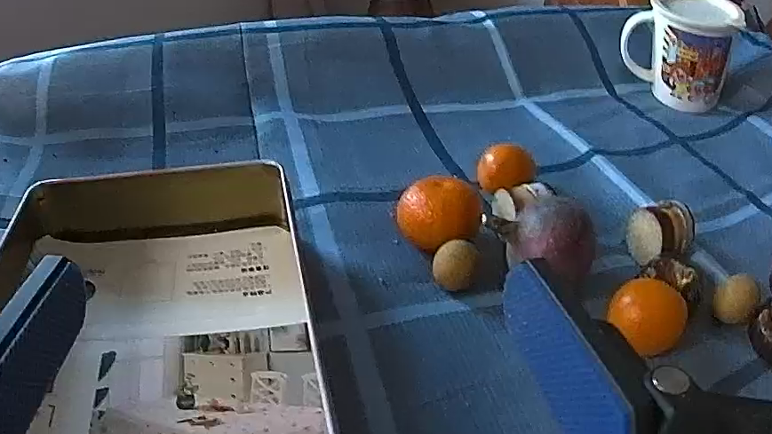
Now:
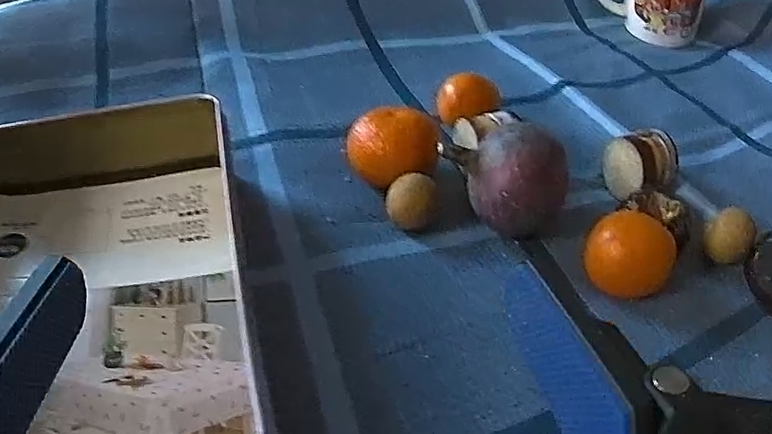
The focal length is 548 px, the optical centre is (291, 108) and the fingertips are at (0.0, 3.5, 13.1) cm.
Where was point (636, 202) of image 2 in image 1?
[654, 269]
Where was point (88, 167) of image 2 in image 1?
[153, 220]
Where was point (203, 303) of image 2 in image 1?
[268, 353]
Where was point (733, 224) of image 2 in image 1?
[740, 290]
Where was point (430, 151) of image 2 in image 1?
[473, 220]
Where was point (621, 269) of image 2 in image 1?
[638, 331]
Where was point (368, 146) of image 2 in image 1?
[417, 214]
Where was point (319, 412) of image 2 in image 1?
out of view
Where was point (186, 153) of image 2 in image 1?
[246, 212]
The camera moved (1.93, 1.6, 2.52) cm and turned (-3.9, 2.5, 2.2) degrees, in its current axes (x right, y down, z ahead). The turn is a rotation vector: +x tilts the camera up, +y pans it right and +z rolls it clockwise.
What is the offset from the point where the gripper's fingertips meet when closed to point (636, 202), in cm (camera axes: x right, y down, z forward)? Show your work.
Same point in image 1: (654, 269)
Lens distortion: too large to triangulate
Depth by eye: about 21.3 cm
Right of the camera: about 15.9 cm
Down from the camera: about 4.3 cm
From the fingertips = (right, down, depth) - fingertips = (15.9, 4.3, 21.3) - (0.0, 3.5, 13.1) = (15.9, 0.8, 8.2) cm
Would the fingertips close on that exact spot? no
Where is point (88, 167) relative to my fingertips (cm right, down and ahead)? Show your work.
Same point in image 1: (153, 220)
Lens distortion: too large to triangulate
Depth by eye: about 29.0 cm
Right of the camera: about -11.3 cm
Down from the camera: about 3.3 cm
From the fingertips = (right, down, depth) - fingertips = (-11.3, 3.3, 29.0) - (0.0, 3.5, 13.1) = (-11.3, -0.2, 15.9) cm
Would the fingertips close on that exact spot? no
